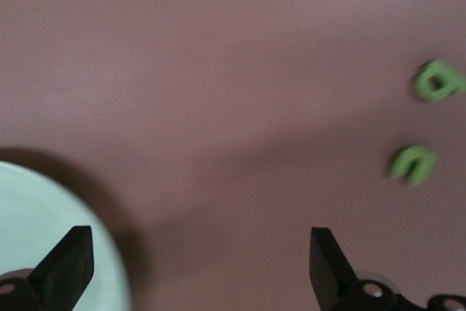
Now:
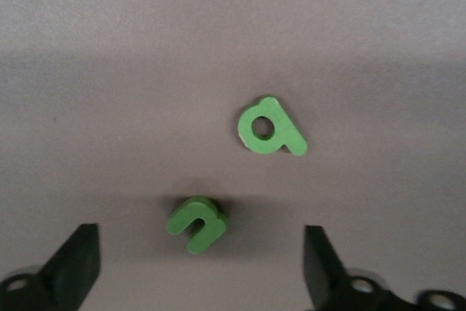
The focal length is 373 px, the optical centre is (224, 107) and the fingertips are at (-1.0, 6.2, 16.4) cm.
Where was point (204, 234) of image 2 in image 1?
[422, 168]
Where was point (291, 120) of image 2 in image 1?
[453, 69]
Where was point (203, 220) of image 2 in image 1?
[418, 158]
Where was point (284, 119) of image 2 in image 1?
[448, 71]
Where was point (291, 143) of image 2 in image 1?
[458, 85]
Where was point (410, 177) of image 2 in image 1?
out of view
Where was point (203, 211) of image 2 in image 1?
[418, 151]
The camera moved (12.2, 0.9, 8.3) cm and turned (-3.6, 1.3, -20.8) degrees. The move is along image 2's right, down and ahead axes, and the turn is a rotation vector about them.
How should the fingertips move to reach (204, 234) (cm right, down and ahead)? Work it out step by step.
In image 1: (422, 168)
Lens distortion: small
With the camera's turn undone = (422, 168) rotated by (3.6, -1.3, 20.8) degrees = (379, 207)
Parallax in x = 379 - 204 = 175 px
Pixels from centre = 379 - 224 = 155 px
Depth = (focal length · move right - pixels from centre · move ahead) / parallax = (373 · 12.2 - 155 · 8.3) / 175 = (4550.6 - 1286.5) / 175 = 3264.1 / 175 = 18.7 cm
Right of the camera = (x - centre x) · depth / focal length = (204 - 224) · 18.7 / 373 = -1.0 cm
Down from the camera = (y - centre y) · depth / focal length = (234 - 107) · 18.7 / 373 = 6.4 cm
Offset = (right, down, depth) - fingertips = (-1.0, 6.4, 18.7) - (-1.0, 6.2, 16.4) = (0.0, 0.2, 2.3) cm
Between the fingers? no
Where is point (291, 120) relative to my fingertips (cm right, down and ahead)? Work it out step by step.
In image 1: (453, 69)
Lens distortion: small
With the camera's turn undone = (453, 69) rotated by (3.6, -1.3, 20.8) degrees = (445, 128)
Parallax in x = 445 - 291 = 154 px
Pixels from centre = 445 - 224 = 221 px
Depth = (focal length · move right - pixels from centre · move ahead) / parallax = (373 · 12.2 - 221 · 8.3) / 154 = (4550.6 - 1834.3) / 154 = 2716.3 / 154 = 17.6 cm
Right of the camera = (x - centre x) · depth / focal length = (291 - 224) · 17.6 / 373 = 3.2 cm
Down from the camera = (y - centre y) · depth / focal length = (120 - 107) · 17.6 / 373 = 0.6 cm
Offset = (right, down, depth) - fingertips = (3.2, 0.6, 17.6) - (-1.0, 6.2, 16.4) = (4.2, -5.6, 1.2) cm
Between the fingers? no
